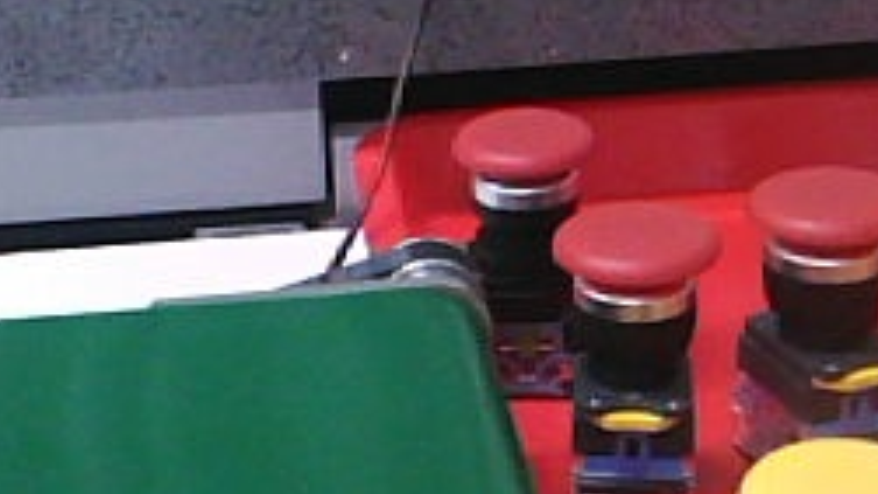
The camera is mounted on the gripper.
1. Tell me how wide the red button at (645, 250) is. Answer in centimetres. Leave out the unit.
3.7
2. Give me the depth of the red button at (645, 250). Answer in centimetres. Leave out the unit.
39.3
